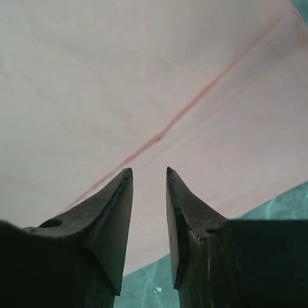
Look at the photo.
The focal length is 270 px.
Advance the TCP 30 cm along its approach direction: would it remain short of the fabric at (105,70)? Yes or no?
No
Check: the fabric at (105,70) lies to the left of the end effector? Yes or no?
Yes
